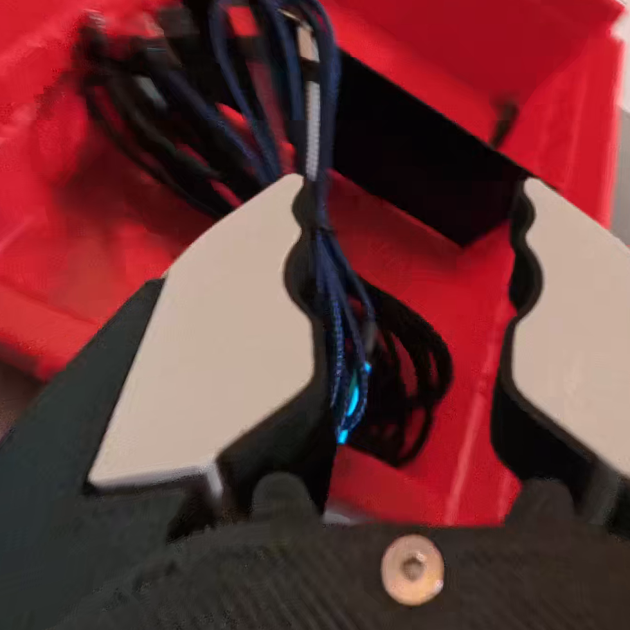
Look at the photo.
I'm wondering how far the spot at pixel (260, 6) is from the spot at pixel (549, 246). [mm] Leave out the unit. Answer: 145
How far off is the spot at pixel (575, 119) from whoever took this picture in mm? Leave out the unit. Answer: 241
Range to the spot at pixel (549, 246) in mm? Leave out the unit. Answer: 95
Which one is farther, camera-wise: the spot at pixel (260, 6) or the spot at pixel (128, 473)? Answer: spot at pixel (260, 6)
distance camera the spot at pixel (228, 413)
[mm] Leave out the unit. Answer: 77
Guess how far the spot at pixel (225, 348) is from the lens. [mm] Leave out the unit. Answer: 85
